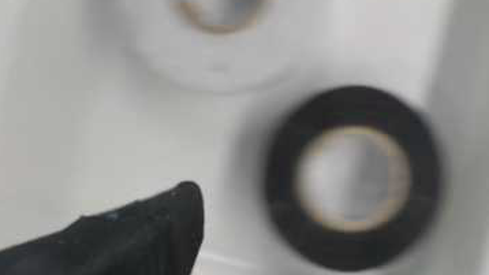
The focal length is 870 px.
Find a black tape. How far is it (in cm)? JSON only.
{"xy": [348, 106], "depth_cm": 30.4}
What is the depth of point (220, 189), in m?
0.326
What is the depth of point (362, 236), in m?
0.305
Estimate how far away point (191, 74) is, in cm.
30.5
